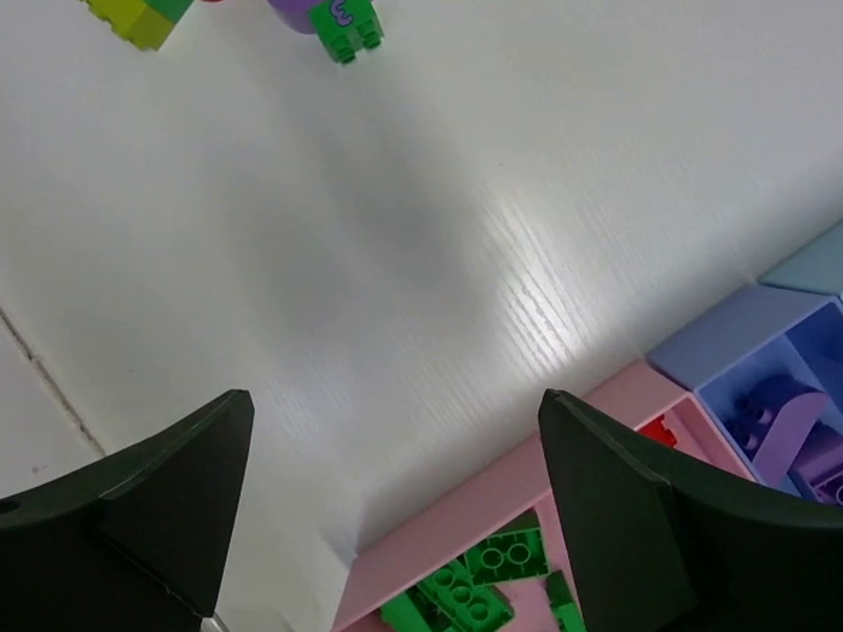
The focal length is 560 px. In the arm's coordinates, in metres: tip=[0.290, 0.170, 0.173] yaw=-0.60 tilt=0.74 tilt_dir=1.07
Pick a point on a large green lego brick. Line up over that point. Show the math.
Large green lego brick: at (510, 555)
Spot straight below the gripper: (425, 321)
Gap right in the image ≈ 0.051 m
Gap up in the image ≈ -0.137 m
Image right, in the arm's axes = (cos(yaw), sin(yaw)) = (cos(-0.60), sin(-0.60)) = (0.825, -0.565)
Image up, in the arm's axes = (-sin(yaw), cos(yaw)) = (0.565, 0.825)
Move = gap right × image right + gap up × image up = 0.051 × (0.825, -0.565) + (-0.137) × (0.565, 0.825) = (-0.035, -0.142) m
Target = tip + move = (0.290, 0.170) + (-0.035, -0.142) = (0.255, 0.028) m
Length of the move = √((-0.035)² + (-0.142)²) = 0.146 m
Lined up before the move (within 0.02 m)? 0.146 ≥ 0.02, so no
